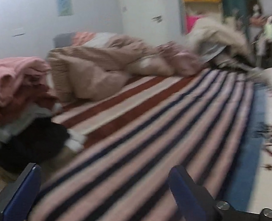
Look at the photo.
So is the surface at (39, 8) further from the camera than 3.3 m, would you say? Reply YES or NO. NO
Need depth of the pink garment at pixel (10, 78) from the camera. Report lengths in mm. ~309 mm
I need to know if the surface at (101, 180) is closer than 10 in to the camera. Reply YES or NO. NO
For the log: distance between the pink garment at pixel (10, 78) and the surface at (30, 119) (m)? ~0.143 m
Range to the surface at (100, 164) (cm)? ~46.8 cm
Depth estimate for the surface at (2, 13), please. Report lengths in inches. ~64.2 in
